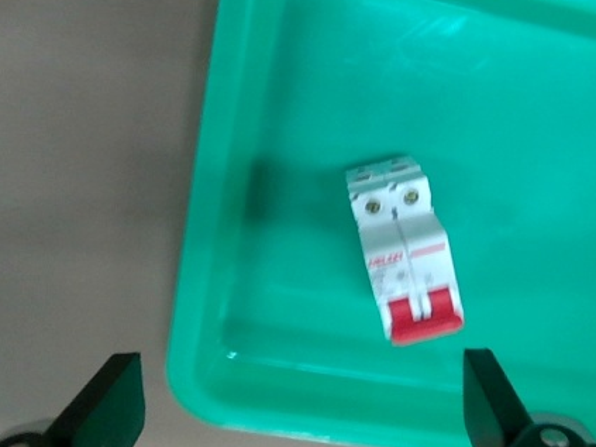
[request] Which way should the gripper drift, left or right, to steer clear of the breaker?
[reply] left
[request] Taking x to grow rightward, would the offset dx = x_object - x_centre for the breaker be negative or positive?
[reply] positive
